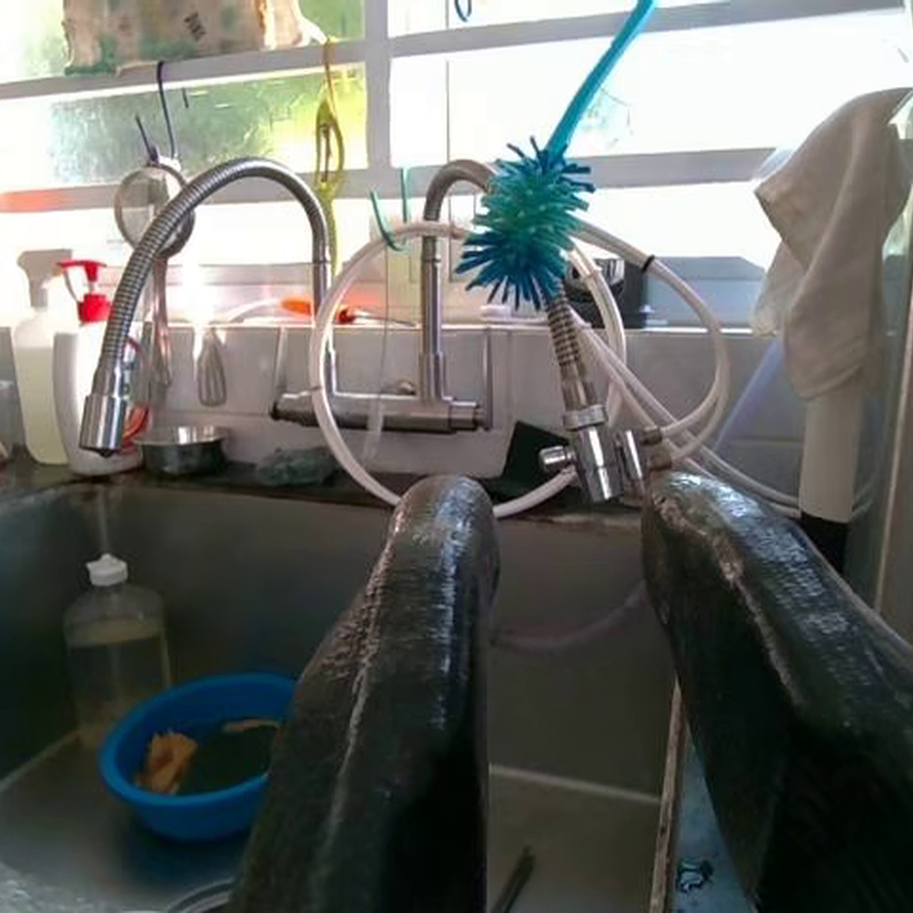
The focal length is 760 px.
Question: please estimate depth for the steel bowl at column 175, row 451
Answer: 68.7 cm

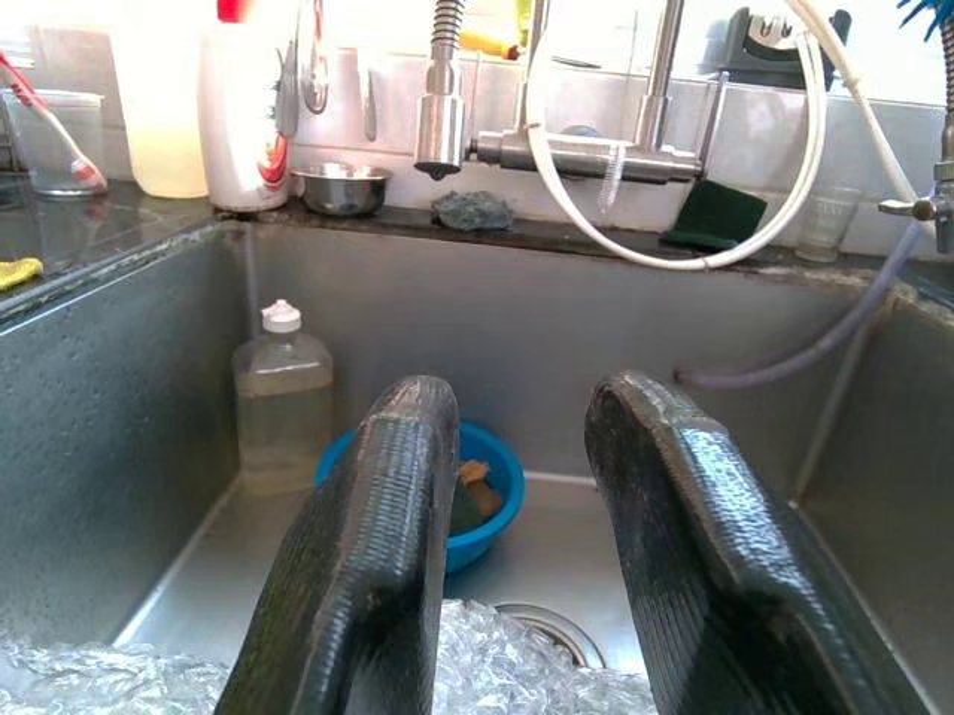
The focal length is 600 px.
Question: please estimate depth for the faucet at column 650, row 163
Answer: 46.5 cm

